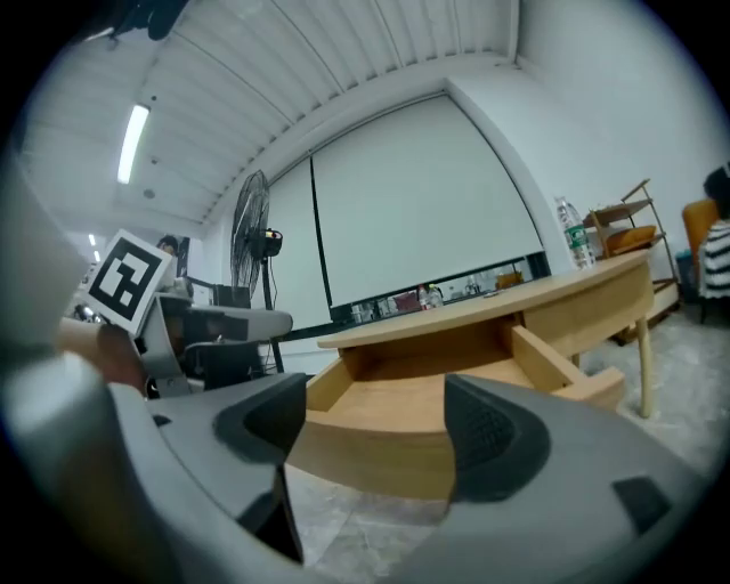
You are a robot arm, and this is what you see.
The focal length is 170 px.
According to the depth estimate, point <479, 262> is 1.1 m from the camera.
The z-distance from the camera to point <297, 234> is 1.8 m.
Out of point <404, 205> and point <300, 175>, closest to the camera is point <404, 205>.
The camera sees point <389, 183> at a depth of 1.4 m.
